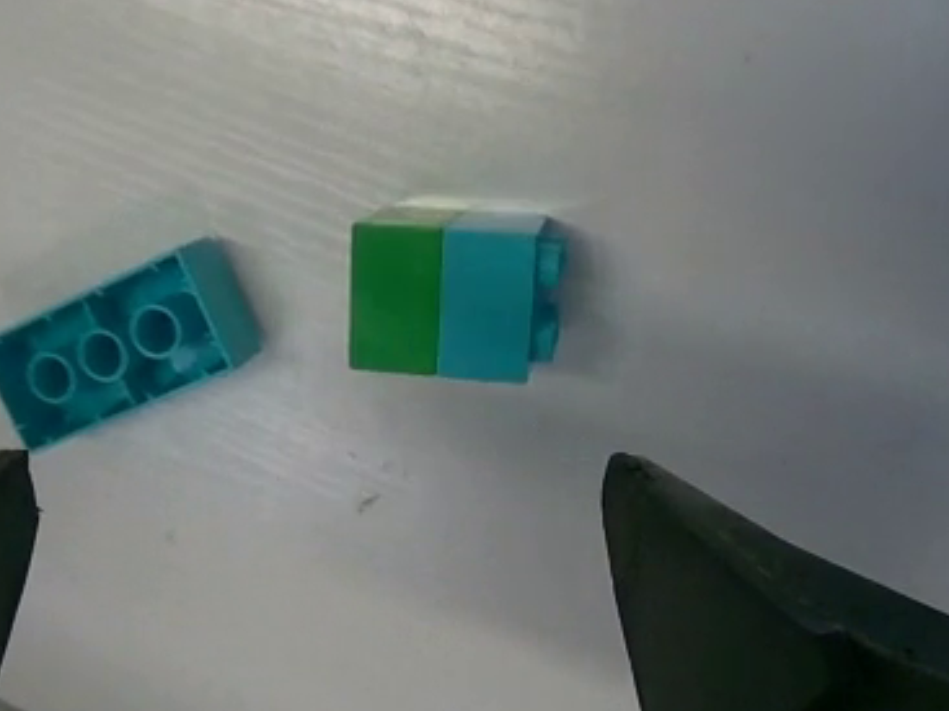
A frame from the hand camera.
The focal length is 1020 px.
With a horizontal ruler's zero at the left edge of the photo, which has the larger reading, the teal brick at (120, 345) or the green-and-teal block at (451, 293)? Answer: The green-and-teal block
Suppose a calibration error shifted a marker from the teal brick at (120, 345) to the green-and-teal block at (451, 293). In which direction is the shift, right or left? Answer: Right
